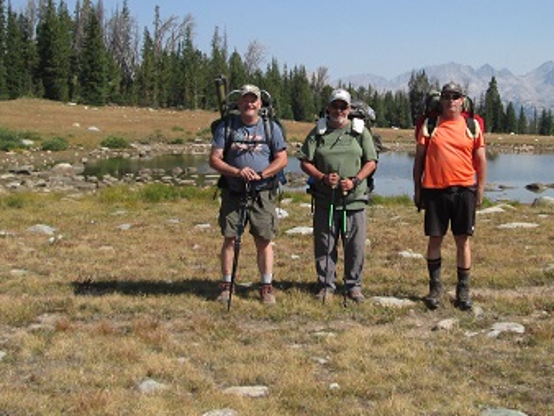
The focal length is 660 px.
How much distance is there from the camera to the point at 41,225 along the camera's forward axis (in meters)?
13.7

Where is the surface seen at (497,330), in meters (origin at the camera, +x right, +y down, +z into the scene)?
(2.24, 1.22, 6.68)

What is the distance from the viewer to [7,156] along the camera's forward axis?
33.8 metres

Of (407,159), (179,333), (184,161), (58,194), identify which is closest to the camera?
(179,333)

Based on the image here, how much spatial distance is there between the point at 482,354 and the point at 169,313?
336 centimetres

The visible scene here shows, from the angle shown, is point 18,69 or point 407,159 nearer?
point 407,159

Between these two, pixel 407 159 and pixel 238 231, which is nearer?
pixel 238 231

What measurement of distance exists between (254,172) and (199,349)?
7.14ft

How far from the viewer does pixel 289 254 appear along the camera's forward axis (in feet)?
35.8

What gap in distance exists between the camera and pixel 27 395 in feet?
17.1

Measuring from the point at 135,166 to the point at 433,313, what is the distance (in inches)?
1193

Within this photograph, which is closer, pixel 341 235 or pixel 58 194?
pixel 341 235

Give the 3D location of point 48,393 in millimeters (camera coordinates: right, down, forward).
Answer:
(-1657, 1339, 5289)

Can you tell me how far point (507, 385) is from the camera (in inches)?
208

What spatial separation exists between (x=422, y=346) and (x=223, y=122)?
345cm

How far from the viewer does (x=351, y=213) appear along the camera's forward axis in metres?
8.01

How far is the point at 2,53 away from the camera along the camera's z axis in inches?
3220

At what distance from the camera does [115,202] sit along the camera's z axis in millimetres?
17932

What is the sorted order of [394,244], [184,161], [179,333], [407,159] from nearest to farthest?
[179,333], [394,244], [184,161], [407,159]

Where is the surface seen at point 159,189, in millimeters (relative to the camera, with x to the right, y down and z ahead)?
(-3326, -604, 19597)

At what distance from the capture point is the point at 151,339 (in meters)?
6.51

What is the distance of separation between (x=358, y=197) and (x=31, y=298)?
3.91m

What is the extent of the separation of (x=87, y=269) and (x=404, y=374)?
562 cm
